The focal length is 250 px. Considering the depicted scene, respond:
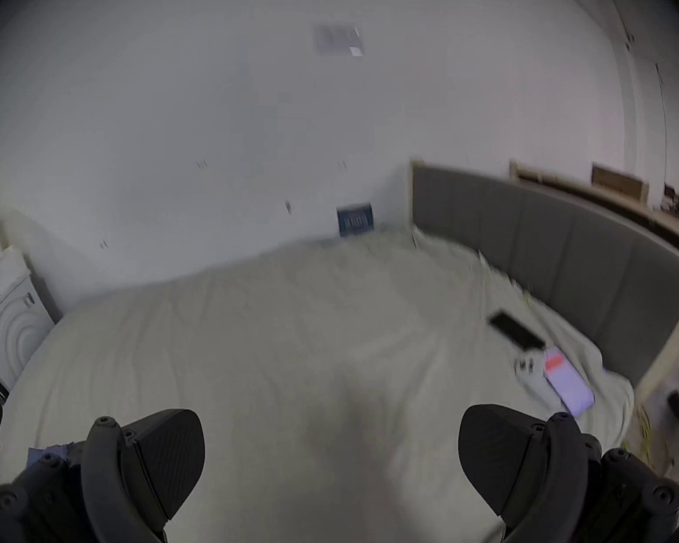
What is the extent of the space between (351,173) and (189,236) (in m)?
0.81

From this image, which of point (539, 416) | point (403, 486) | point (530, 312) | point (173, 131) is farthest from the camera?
point (173, 131)

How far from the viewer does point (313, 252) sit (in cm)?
103.6

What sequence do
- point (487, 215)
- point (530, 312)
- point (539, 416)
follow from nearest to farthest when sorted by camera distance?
point (539, 416) → point (530, 312) → point (487, 215)

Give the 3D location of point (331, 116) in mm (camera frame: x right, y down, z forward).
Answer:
(-31, -696, 989)

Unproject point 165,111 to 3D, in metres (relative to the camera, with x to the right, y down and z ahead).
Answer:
(-0.737, -0.706, 0.766)

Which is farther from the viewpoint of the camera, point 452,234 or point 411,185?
point 411,185

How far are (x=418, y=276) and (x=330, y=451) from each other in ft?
1.83

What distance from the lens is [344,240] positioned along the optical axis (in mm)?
1133

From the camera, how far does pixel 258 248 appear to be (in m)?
1.15

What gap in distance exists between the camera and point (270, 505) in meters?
0.26

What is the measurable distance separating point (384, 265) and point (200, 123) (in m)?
0.96

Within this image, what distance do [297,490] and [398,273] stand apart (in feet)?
2.13

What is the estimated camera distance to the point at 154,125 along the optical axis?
775mm

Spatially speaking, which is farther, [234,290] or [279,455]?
[234,290]

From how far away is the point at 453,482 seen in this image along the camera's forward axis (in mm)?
260

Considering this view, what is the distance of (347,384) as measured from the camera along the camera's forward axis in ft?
1.48

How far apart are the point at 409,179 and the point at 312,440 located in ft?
3.75

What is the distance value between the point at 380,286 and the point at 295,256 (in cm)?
43.1

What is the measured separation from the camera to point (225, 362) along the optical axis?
52.7 centimetres

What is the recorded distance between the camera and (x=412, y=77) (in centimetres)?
97.9

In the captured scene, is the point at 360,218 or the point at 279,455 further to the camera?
the point at 360,218

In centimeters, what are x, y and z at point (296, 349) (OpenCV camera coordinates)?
(-9.8, 17.8, 54.7)
